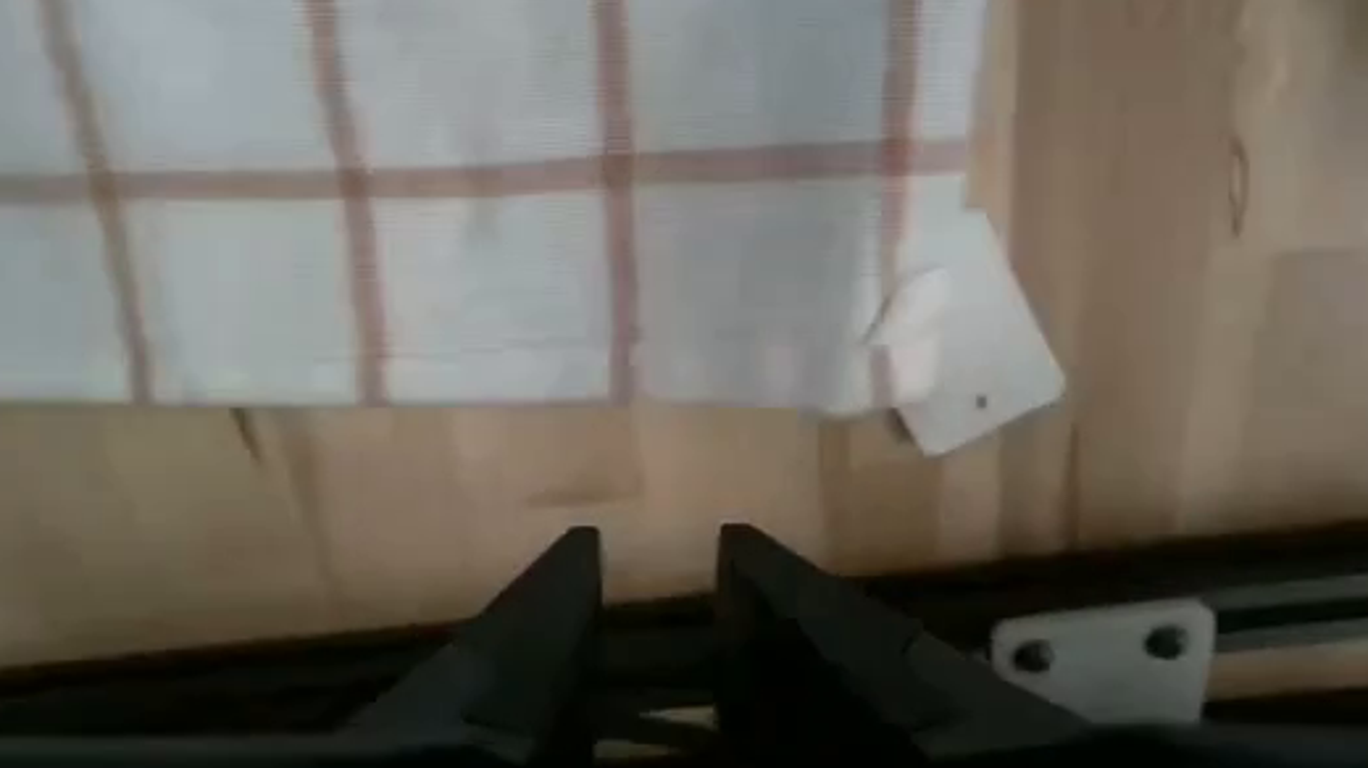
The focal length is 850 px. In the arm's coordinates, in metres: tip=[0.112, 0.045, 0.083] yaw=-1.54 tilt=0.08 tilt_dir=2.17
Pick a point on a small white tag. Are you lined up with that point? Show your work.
Small white tag: at (972, 366)
Where the gripper would land: (658, 340)
Offset right in the picture: about 0.073 m
Offset up in the picture: about -0.006 m
Picture right, in the arm's axes = (cos(yaw), sin(yaw)) = (cos(-1.54), sin(-1.54)) = (0.031, -1.000)
Picture up, in the arm's axes = (-sin(yaw), cos(yaw)) = (1.000, 0.031)
Move = offset right * picture right + offset up * picture up = 0.073 * (0.031, -1.000) + (-0.006) * (1.000, 0.031) = (-0.004, -0.073) m
Goal = tip + move = (0.112, 0.045) + (-0.004, -0.073) = (0.108, -0.028) m
Length of the move = sqrt((-0.004)^2 + (-0.073)^2) = 0.073 m
Lined up (within 0.02 m)? 0.073 >= 0.02, so no
